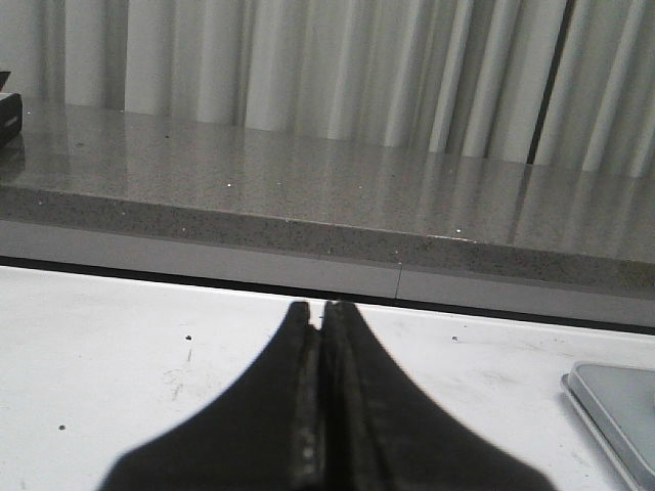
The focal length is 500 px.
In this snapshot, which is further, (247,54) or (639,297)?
(247,54)

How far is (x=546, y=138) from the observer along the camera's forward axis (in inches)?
45.45

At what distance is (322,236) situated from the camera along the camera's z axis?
1.893 ft

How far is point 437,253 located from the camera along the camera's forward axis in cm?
58.1

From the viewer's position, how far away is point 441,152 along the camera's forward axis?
118.2 centimetres

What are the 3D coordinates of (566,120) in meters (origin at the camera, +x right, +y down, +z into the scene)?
(0.538, -0.232, 1.143)

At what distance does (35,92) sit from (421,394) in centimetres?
122.6

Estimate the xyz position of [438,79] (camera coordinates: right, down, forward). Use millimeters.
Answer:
(249, -325, 1139)

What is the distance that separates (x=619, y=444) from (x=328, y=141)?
858 mm

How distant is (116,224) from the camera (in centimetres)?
57.5

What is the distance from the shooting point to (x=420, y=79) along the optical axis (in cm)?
115.2

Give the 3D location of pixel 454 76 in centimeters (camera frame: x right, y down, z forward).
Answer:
(28.1, -32.5, 111.9)

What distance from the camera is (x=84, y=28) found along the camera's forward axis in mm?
1031

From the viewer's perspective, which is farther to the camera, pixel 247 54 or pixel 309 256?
pixel 247 54

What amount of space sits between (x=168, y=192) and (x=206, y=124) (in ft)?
1.775

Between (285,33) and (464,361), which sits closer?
(464,361)

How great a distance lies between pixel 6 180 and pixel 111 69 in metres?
0.588

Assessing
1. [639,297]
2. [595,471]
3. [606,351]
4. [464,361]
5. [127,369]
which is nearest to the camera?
[595,471]

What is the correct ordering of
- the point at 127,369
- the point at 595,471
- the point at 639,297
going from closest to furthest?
the point at 595,471 < the point at 127,369 < the point at 639,297

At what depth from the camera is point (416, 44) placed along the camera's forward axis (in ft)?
3.615

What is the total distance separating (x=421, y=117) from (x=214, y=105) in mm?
482

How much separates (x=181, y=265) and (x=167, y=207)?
0.246 ft

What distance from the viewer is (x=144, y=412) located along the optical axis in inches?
15.15
